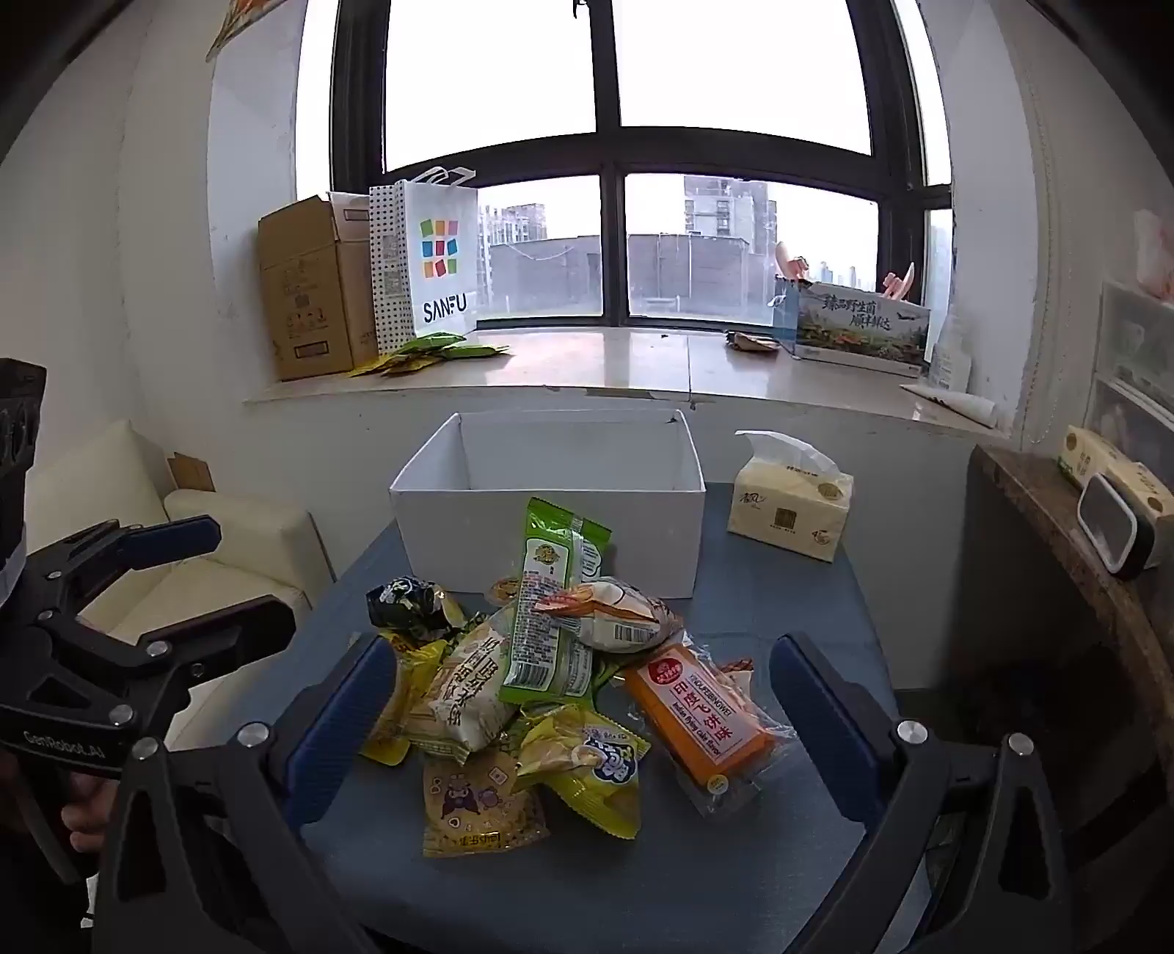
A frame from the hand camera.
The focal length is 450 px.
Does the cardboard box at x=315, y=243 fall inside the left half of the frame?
yes
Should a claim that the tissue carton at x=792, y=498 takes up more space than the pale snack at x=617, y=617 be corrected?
no
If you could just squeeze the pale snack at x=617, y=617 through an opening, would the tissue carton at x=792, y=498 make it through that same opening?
no
